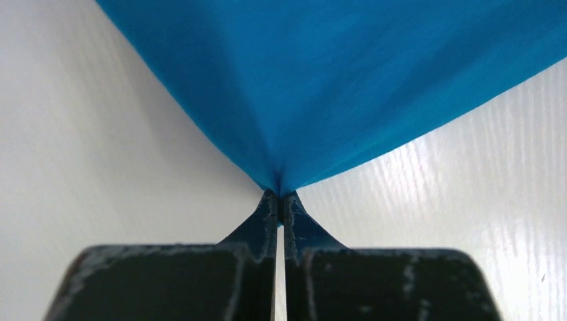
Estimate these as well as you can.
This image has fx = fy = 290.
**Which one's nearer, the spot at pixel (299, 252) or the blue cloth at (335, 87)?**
The spot at pixel (299, 252).

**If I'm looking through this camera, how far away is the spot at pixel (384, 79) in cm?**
12.9 centimetres.

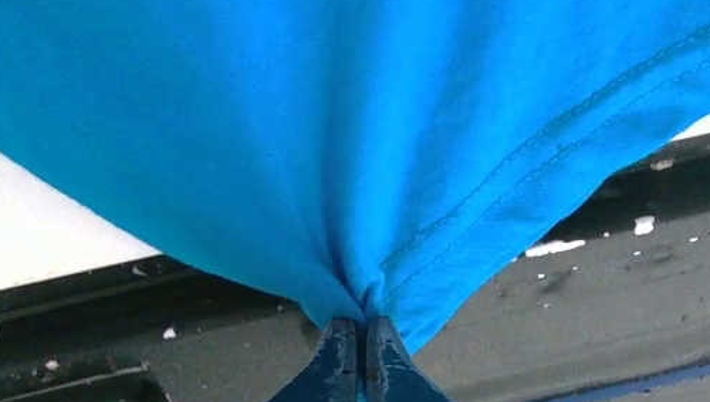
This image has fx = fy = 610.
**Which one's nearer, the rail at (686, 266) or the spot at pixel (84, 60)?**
The spot at pixel (84, 60).

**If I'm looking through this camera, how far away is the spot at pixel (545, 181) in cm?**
14.2 centimetres.

